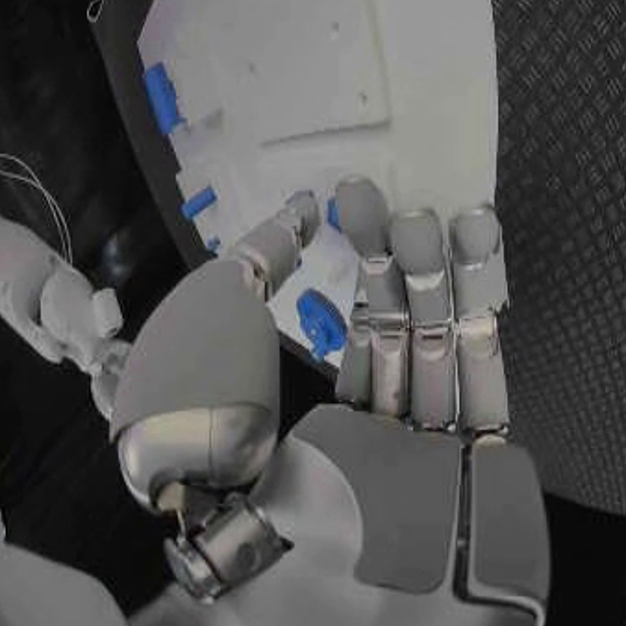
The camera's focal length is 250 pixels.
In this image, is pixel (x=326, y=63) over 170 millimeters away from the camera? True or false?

false

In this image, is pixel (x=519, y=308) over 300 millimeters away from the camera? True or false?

false

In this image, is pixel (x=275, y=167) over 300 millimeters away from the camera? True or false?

false

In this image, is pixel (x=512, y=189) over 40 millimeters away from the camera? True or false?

true

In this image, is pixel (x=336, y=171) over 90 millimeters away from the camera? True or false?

true

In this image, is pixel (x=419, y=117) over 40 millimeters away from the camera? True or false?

true

